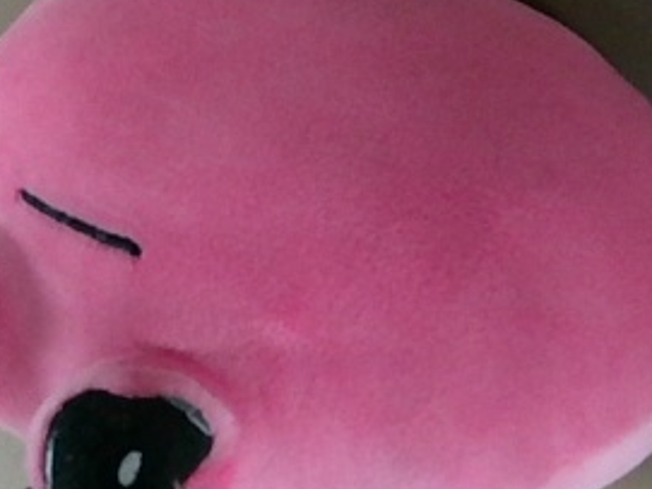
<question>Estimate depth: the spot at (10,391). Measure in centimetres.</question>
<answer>I'd estimate 17.3 centimetres.</answer>
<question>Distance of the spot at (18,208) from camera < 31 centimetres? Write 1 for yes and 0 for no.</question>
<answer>1</answer>
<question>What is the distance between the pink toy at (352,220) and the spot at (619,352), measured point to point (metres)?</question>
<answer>My estimate is 0.058 metres.</answer>
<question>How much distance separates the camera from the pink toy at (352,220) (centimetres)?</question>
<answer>Its depth is about 17.0 centimetres.</answer>
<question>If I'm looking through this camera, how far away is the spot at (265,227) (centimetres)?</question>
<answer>It's 16.7 centimetres away.</answer>
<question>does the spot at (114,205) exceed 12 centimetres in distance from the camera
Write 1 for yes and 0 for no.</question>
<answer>1</answer>
